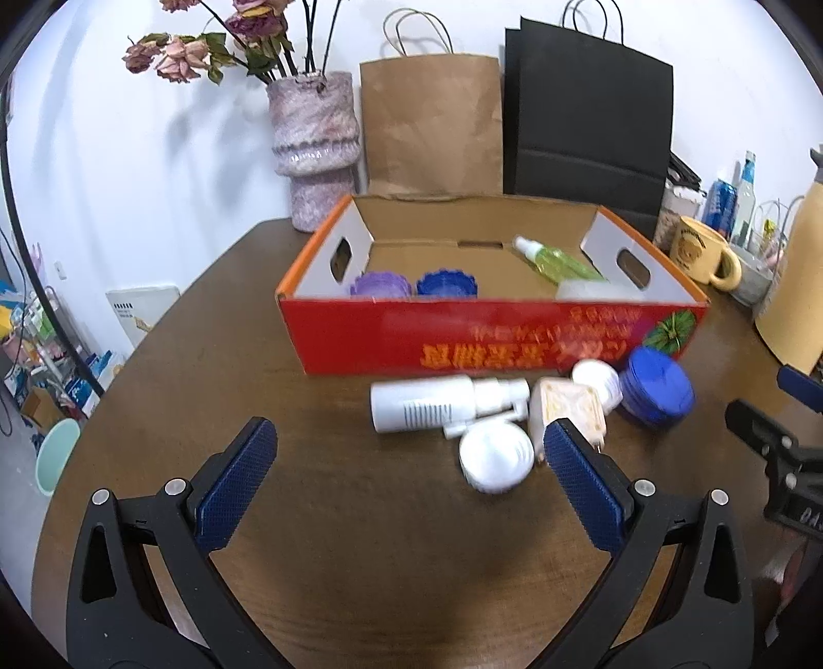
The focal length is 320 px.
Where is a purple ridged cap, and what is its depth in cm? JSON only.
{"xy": [379, 284], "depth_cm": 27.7}
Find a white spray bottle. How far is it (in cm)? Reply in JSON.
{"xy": [427, 404], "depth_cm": 17.4}
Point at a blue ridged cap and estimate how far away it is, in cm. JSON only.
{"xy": [445, 283], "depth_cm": 28.3}
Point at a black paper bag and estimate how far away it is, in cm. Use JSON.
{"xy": [587, 113], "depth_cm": 30.2}
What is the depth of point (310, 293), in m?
0.215
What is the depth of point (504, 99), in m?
0.353
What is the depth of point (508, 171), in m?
0.395
